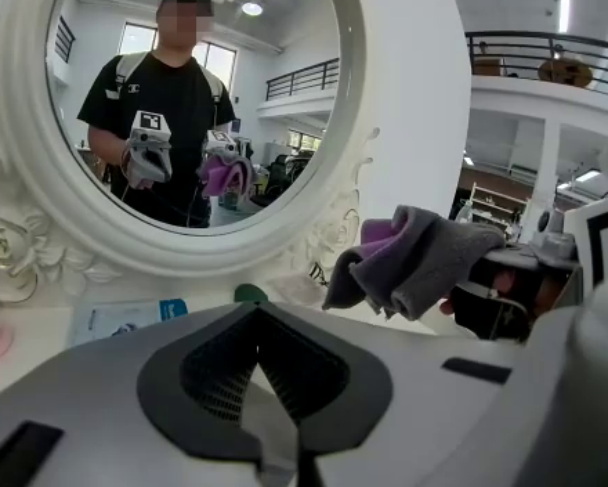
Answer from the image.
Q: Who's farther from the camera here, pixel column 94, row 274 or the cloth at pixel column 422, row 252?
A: Pixel column 94, row 274
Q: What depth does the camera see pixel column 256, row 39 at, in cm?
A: Approximately 339.3 cm
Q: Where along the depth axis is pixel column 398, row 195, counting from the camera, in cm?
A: Approximately 56.7 cm
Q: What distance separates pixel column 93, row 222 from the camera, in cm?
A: Approximately 14.3 cm
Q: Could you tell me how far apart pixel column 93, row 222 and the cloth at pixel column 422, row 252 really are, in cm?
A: Approximately 29.3 cm
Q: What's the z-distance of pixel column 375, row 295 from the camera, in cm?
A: Approximately 15.8 cm
